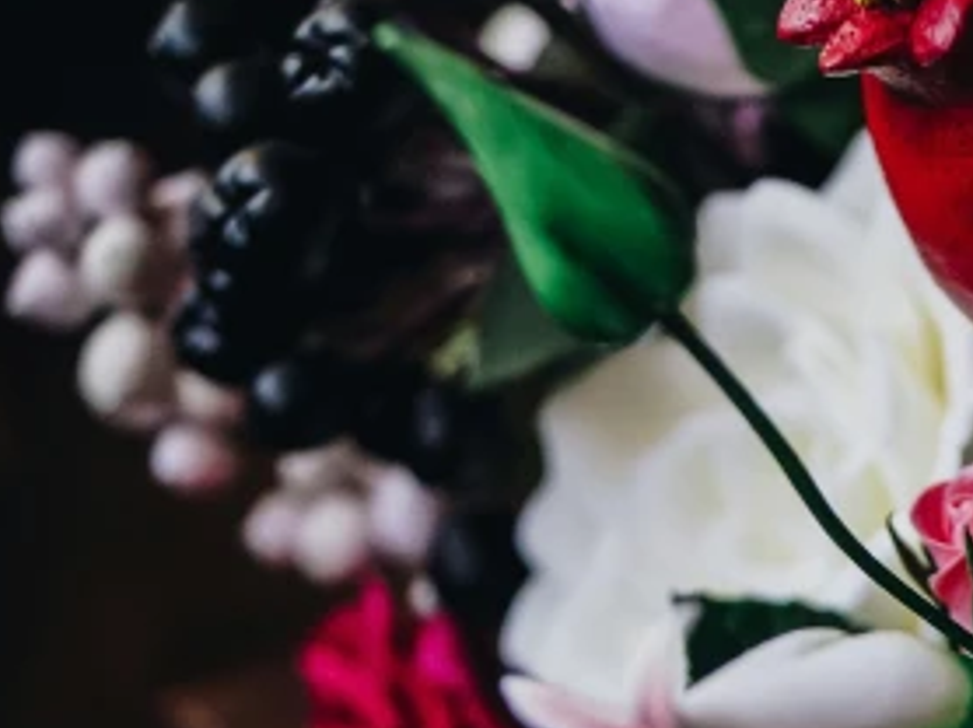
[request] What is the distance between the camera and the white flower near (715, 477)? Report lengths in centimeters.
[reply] 48.4 cm
